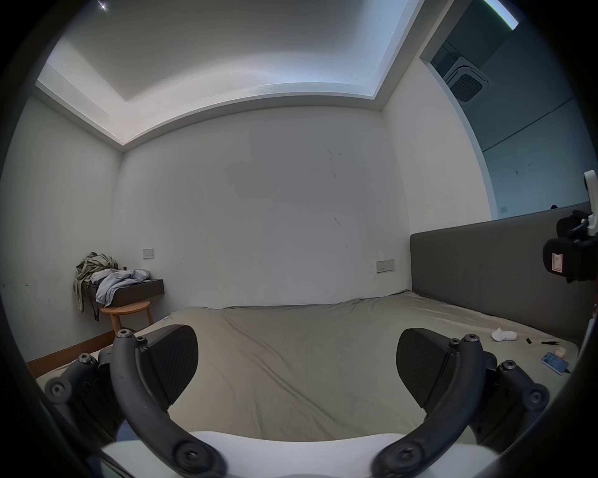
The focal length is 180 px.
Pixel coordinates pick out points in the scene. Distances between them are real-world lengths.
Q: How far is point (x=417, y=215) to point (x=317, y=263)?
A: The straight-line distance between point (x=417, y=215) and point (x=317, y=263) is 0.94 m.
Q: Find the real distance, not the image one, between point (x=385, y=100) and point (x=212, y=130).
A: Measured point to point, point (x=385, y=100) and point (x=212, y=130) are 1.78 m apart.
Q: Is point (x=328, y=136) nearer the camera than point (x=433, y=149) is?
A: No
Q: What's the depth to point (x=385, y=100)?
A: The distance from the camera to point (x=385, y=100) is 1.31 m.
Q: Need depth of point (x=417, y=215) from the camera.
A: From the viewpoint of this photo, point (x=417, y=215) is 1.26 m away.
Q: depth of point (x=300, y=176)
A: From the lens, point (x=300, y=176) is about 1.40 m away.
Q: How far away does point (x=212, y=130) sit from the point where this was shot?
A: The camera sees point (x=212, y=130) at a depth of 1.42 m.
